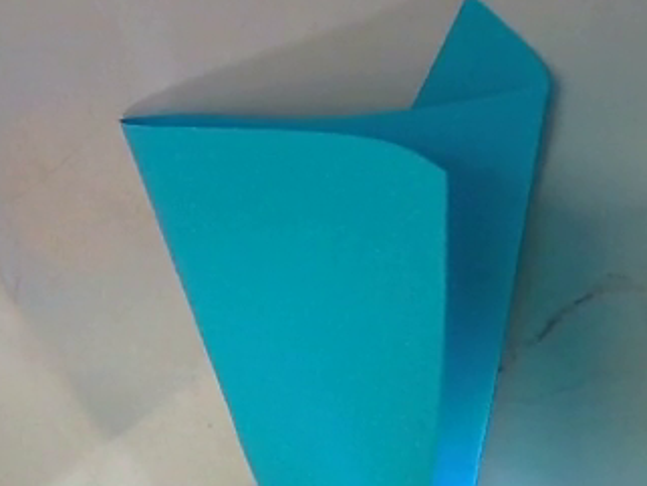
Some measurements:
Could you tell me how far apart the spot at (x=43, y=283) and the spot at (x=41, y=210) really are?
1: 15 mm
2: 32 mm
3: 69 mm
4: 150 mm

2: 32 mm

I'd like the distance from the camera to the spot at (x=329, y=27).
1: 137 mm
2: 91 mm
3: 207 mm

2: 91 mm

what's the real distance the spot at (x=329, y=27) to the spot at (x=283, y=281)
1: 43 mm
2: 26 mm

1: 43 mm

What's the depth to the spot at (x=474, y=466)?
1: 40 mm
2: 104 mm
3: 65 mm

2: 104 mm

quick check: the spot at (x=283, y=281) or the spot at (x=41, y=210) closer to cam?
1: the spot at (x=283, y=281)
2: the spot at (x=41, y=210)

1: the spot at (x=283, y=281)

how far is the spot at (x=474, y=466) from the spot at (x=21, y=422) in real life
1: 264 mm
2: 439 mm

1: 264 mm

